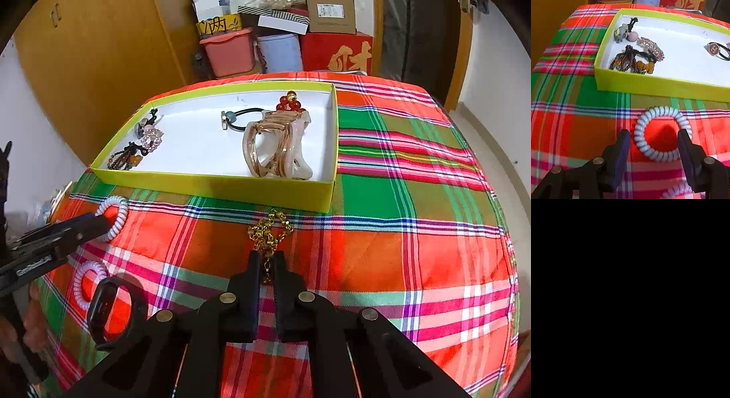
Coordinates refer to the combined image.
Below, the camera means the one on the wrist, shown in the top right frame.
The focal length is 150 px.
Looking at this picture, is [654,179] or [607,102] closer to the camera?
[654,179]

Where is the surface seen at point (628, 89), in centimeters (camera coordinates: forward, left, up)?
(14.8, 0.2, 1.0)

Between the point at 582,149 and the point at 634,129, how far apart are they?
0.170ft

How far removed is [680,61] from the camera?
0.186 metres

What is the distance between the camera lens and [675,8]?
77.7 centimetres

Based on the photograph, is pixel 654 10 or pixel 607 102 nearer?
pixel 607 102

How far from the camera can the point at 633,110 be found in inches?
5.67

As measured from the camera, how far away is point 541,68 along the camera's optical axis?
17.1 cm

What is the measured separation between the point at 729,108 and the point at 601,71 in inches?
6.08

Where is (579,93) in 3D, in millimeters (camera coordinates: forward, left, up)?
(152, 56, 6)

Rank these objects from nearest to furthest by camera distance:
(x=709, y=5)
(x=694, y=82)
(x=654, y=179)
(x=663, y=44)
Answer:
(x=654, y=179) < (x=694, y=82) < (x=663, y=44) < (x=709, y=5)

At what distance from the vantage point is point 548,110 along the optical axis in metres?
0.138

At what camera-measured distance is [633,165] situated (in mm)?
116

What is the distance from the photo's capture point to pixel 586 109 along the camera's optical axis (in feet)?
0.467

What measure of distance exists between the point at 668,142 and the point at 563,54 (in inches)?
7.03

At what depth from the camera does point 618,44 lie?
199mm

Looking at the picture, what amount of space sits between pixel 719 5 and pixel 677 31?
1.777m
